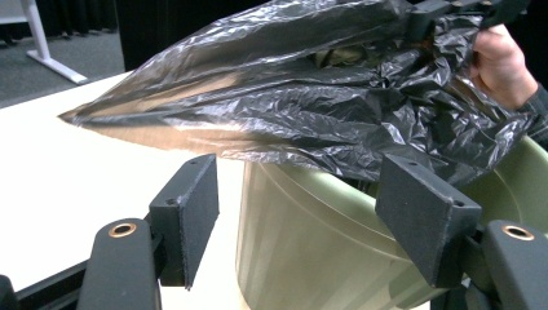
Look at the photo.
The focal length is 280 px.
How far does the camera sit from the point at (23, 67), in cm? 168.2
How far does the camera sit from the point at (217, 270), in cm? 28.3
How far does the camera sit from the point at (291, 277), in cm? 18.8
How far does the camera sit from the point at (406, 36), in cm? 23.3
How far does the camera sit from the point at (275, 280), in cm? 20.3
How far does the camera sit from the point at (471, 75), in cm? 31.8
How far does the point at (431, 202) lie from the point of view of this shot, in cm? 7.4
